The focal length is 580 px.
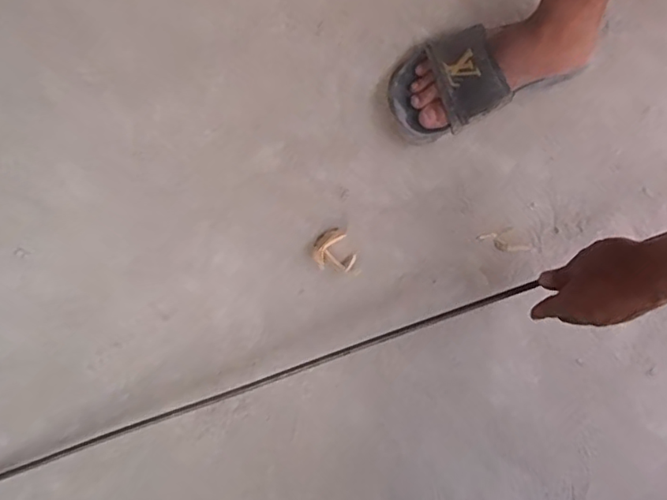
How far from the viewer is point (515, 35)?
0.649m

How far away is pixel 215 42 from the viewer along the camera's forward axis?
74.2cm

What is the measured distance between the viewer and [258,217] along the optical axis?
70.9cm

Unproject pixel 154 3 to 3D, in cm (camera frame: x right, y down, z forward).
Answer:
(-22.5, -31.0, 72.6)

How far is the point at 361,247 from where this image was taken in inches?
27.41

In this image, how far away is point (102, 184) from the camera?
69.8 centimetres

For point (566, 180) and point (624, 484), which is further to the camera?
point (566, 180)

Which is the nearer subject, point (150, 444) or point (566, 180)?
point (150, 444)

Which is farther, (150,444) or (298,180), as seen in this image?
(298,180)

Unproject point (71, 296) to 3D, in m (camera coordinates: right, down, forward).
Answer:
(-0.308, 0.054, 0.679)

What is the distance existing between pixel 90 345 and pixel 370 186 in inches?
14.94

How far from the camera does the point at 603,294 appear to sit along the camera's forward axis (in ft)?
1.562

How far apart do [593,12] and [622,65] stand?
0.155m

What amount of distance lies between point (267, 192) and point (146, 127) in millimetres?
170

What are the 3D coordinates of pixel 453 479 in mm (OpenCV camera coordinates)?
(136, 261, 658)

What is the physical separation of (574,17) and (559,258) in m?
0.271

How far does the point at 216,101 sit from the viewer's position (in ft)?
2.407

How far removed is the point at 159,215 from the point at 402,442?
394mm

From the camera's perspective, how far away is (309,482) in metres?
0.649

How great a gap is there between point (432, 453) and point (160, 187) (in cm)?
45.3

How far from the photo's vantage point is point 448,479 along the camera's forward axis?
0.658 metres
